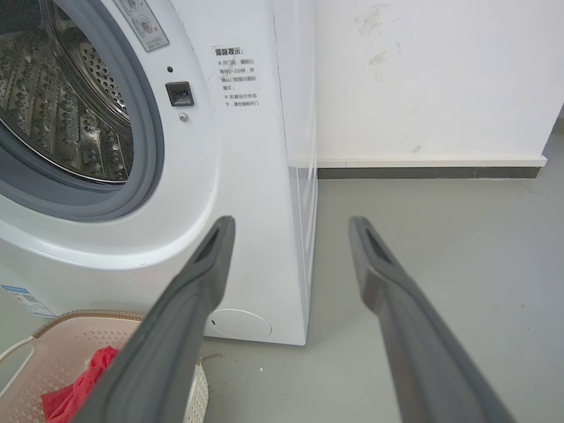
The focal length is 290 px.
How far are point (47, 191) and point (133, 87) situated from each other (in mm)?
269

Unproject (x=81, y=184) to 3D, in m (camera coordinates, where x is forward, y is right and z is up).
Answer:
(0.467, -0.324, 0.044)

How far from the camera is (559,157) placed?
3.092ft

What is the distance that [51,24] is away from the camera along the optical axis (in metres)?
0.607

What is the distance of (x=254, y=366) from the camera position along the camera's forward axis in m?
0.543

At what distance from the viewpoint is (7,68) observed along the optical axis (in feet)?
1.739

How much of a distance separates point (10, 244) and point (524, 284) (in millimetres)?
976

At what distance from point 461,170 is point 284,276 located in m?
0.771

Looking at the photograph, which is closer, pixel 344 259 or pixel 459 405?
pixel 459 405

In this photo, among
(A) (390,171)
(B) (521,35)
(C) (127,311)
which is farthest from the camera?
(A) (390,171)

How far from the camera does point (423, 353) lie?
0.064 meters

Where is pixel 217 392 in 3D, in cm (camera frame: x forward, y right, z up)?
(51.5, -11.6, -32.1)

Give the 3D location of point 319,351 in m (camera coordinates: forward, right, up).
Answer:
(0.552, 0.072, -0.266)

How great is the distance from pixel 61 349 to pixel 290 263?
0.447 metres

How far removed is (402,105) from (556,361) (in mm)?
665

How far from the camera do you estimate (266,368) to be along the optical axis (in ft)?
1.770

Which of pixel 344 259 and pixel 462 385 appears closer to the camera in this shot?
pixel 462 385

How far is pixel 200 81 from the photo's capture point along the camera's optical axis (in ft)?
0.862

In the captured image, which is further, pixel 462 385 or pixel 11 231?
pixel 11 231

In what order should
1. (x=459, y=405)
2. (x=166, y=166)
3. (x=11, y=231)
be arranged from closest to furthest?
(x=459, y=405)
(x=166, y=166)
(x=11, y=231)

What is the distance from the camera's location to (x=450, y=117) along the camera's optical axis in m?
0.798

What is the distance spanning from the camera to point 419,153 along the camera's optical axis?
34.68 inches

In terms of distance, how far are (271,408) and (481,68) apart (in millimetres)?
902
